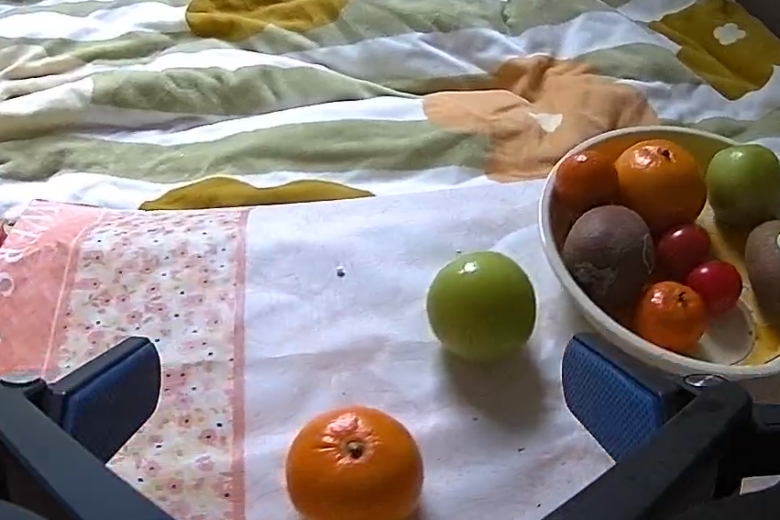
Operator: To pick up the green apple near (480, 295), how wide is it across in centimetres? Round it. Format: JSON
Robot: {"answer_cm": 5}
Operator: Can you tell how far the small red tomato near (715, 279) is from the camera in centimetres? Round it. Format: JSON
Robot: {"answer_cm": 34}
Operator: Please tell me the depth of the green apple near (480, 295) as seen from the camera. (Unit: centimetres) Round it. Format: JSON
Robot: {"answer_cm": 33}
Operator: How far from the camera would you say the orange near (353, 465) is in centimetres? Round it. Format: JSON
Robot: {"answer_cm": 26}
